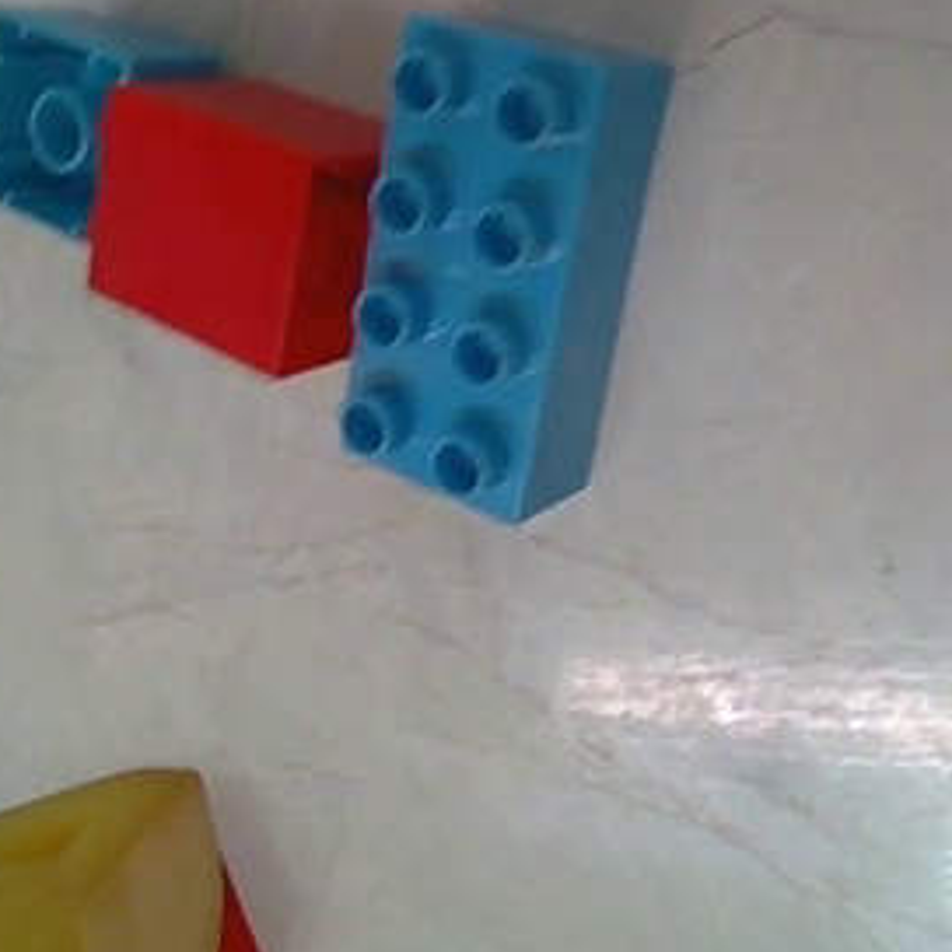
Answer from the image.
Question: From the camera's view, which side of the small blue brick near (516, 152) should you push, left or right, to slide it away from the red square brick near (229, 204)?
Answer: left

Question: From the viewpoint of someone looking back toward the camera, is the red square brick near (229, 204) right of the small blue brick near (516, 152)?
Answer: yes

